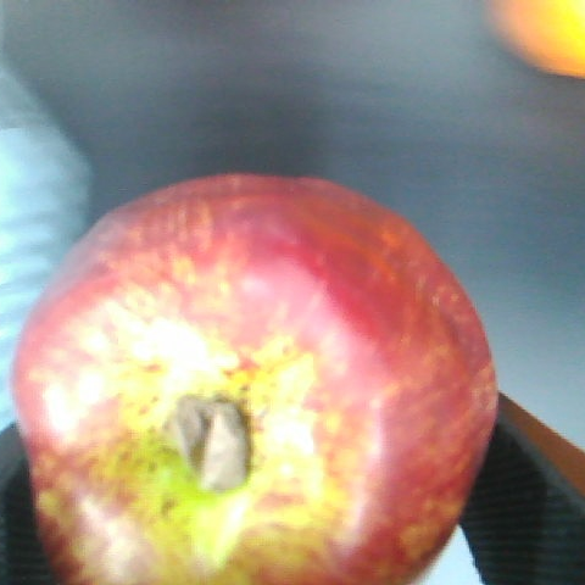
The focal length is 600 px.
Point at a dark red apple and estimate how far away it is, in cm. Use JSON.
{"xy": [256, 386], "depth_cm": 8.3}
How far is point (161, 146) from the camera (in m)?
0.352
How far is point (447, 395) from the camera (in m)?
0.085
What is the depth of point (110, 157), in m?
0.351
